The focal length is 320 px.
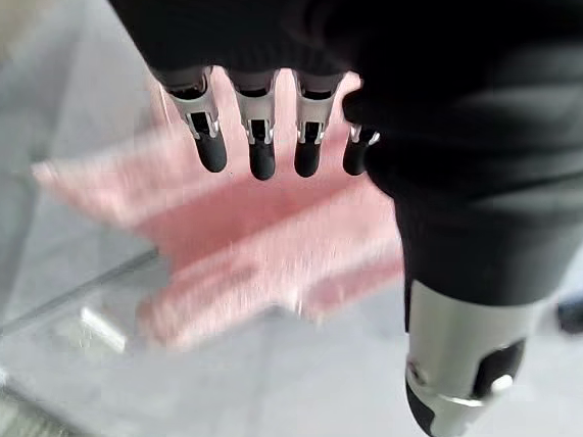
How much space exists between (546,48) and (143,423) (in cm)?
85.7

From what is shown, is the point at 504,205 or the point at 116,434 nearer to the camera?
the point at 504,205

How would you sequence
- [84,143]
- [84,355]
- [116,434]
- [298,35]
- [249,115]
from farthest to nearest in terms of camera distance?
[116,434]
[84,355]
[84,143]
[249,115]
[298,35]

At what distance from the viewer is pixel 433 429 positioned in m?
0.11

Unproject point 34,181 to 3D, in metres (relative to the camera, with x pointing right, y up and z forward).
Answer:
(-0.285, 0.040, 0.370)

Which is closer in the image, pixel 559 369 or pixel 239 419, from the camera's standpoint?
pixel 559 369

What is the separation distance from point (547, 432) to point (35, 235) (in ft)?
2.63

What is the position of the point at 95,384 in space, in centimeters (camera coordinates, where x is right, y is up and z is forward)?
(-37.5, -31.9, 60.8)

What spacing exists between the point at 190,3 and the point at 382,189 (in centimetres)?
5.5

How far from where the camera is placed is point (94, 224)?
0.39 metres

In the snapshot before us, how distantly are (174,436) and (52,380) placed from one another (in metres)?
0.27

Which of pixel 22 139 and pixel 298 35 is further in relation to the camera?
pixel 22 139

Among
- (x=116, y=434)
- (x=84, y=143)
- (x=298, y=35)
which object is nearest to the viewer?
(x=298, y=35)

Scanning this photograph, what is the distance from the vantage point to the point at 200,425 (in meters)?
0.64

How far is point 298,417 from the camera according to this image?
561 mm

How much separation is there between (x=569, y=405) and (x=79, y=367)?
2.648ft

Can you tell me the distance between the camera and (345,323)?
0.41 meters

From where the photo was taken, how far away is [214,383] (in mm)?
542

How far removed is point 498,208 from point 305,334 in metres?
0.41

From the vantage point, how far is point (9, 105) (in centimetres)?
32.1

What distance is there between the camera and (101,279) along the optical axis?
443 millimetres

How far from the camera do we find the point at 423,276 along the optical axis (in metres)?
0.08

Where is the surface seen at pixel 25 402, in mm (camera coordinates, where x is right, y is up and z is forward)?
(-560, -388, 664)
